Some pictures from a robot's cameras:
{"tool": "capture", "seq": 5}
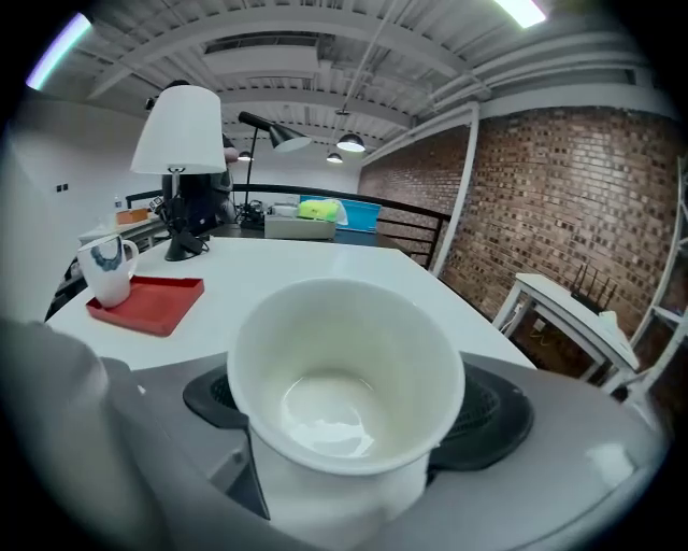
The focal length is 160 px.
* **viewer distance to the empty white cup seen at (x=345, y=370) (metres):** 0.12
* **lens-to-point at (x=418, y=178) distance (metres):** 2.83
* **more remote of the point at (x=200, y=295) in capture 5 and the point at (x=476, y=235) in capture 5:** point at (x=476, y=235) in capture 5
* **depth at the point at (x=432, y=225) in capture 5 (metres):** 2.44
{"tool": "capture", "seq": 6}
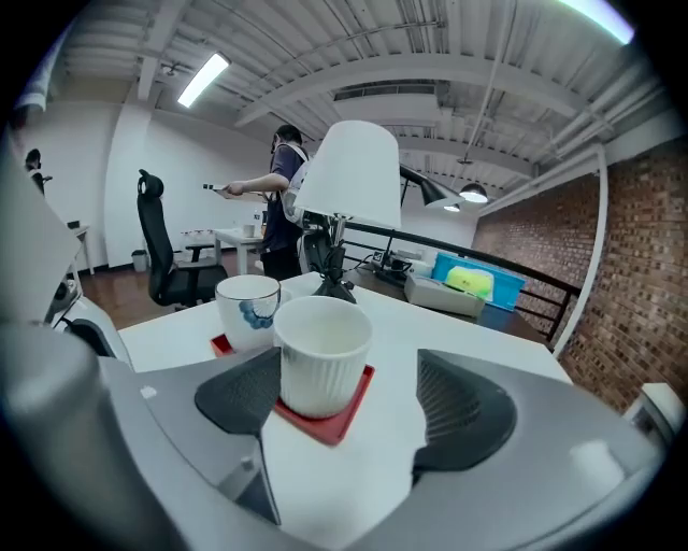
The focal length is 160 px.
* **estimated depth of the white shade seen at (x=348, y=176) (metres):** 0.23
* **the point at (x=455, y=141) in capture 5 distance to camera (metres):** 1.86
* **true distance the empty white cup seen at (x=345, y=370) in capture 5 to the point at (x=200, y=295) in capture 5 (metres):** 0.24
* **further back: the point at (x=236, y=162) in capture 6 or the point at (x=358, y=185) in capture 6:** point at (x=236, y=162) in capture 6
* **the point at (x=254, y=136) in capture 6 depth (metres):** 2.96
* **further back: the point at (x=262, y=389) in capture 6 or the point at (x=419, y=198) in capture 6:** point at (x=419, y=198) in capture 6
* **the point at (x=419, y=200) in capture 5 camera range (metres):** 2.82
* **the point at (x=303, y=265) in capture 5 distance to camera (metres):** 0.35
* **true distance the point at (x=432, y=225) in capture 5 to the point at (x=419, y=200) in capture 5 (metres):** 0.71
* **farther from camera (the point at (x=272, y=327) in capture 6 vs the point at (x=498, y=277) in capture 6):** point at (x=498, y=277) in capture 6
